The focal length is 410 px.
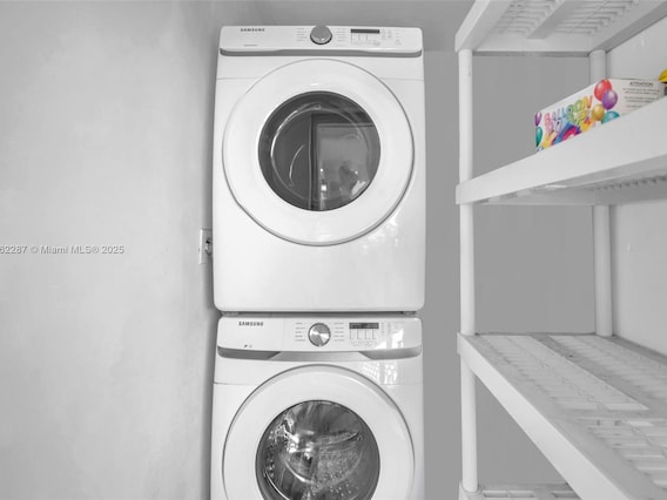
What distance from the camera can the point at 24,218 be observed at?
0.78 metres

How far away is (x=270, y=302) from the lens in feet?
4.34

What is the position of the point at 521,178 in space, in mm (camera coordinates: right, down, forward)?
(318, -120, 678)

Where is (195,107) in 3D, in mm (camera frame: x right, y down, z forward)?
(-440, -457, 1328)

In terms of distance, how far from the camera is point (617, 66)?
114 cm

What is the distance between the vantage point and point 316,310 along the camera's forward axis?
132 centimetres

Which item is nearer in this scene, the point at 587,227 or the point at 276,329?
the point at 276,329

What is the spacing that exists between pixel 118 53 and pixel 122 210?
14.3 inches

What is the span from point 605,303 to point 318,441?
39.1 inches

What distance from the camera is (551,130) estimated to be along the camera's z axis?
77 centimetres

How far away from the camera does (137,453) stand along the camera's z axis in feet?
3.38

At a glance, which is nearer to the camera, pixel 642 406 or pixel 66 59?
pixel 642 406

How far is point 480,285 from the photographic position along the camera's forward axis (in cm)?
176

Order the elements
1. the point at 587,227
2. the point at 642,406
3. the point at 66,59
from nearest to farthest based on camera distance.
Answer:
the point at 642,406, the point at 66,59, the point at 587,227

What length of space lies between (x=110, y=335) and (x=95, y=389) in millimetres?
116

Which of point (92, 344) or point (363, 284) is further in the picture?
point (363, 284)

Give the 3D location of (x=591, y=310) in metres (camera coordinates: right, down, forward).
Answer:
(1.04, 0.24, 1.61)

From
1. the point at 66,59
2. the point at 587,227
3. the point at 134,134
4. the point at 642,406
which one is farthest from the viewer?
the point at 587,227

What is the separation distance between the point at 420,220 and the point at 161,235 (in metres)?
0.78

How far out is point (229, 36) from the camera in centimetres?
137

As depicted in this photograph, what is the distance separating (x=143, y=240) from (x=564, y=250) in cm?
156

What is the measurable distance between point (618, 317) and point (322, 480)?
105 centimetres

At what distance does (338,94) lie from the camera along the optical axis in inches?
51.9
